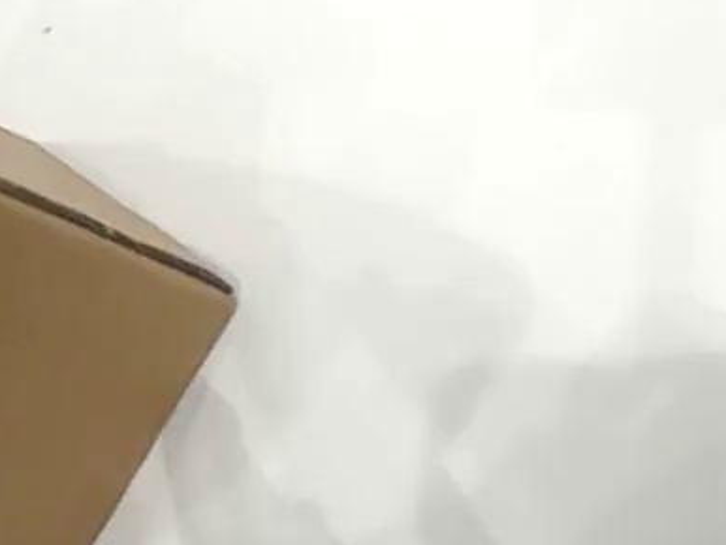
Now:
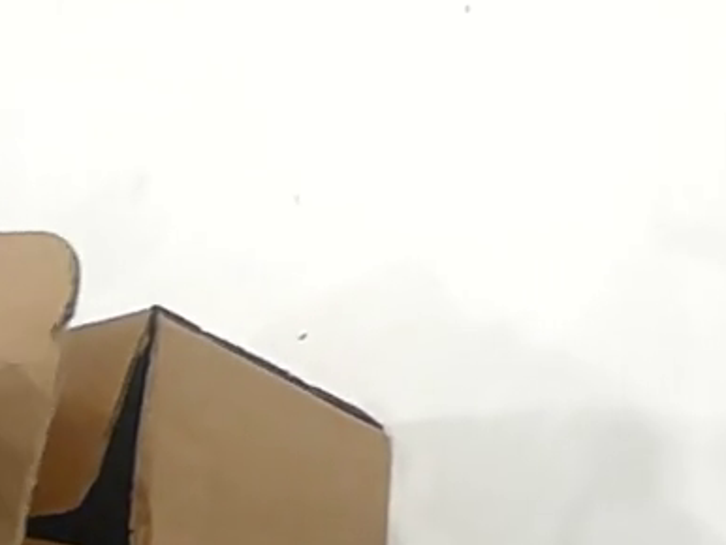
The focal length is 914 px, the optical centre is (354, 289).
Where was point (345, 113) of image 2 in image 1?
out of view
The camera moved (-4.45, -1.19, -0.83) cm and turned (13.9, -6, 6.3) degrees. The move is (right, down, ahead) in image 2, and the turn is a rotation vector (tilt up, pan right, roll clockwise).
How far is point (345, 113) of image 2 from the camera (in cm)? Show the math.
In image 1: out of view, so can't triangulate
Depth ≈ 28.6 cm
